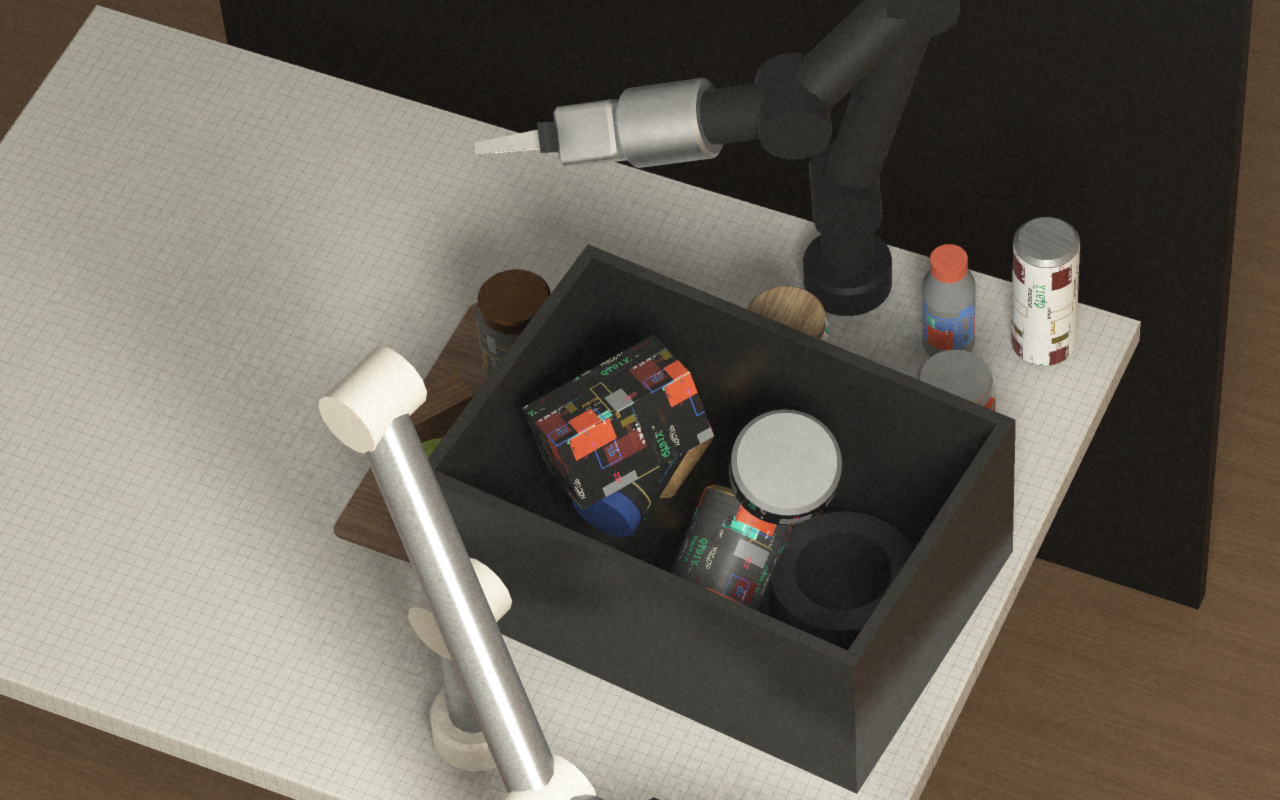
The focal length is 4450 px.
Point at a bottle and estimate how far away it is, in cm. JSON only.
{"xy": [948, 302], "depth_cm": 360.1}
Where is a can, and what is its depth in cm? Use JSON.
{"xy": [785, 467], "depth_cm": 340.1}
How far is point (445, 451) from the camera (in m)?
3.412
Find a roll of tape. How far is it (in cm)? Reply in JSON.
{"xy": [828, 552], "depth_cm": 351.2}
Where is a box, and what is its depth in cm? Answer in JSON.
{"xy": [618, 421], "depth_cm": 341.4}
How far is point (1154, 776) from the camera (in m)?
4.193
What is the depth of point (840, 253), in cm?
365.2
